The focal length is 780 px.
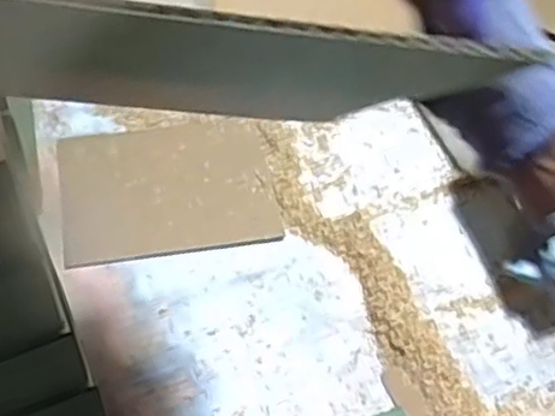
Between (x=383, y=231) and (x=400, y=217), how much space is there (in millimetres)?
29

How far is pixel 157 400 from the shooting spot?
747 mm

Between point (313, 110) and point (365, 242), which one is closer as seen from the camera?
point (313, 110)

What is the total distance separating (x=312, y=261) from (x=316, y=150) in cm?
16.5

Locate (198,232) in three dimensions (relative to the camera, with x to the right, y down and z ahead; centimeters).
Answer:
(-8.9, 2.8, 86.7)

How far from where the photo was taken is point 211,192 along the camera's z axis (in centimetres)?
89.6

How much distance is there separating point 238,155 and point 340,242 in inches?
6.44

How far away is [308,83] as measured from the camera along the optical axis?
378 millimetres

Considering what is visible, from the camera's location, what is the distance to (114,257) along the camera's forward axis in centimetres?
84.3

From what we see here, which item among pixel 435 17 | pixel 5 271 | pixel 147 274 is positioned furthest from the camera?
pixel 147 274

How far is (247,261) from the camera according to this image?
2.796 feet

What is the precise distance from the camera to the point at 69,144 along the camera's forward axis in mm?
930

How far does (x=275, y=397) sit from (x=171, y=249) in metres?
0.20

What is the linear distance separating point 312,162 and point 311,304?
0.20 metres

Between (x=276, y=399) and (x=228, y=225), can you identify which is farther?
(x=228, y=225)

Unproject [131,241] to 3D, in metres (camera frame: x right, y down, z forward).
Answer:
(-0.161, 0.037, 0.856)

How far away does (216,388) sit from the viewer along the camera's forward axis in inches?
29.98

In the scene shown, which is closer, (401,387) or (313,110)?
(313,110)

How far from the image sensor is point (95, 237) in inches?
33.51

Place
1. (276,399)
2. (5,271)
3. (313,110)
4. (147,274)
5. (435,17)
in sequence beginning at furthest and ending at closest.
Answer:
(147,274) > (276,399) > (5,271) > (313,110) > (435,17)

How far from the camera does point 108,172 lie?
2.965 feet

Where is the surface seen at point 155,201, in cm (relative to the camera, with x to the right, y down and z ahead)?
(-13.9, -0.8, 88.4)

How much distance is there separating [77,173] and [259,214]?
21.9 centimetres
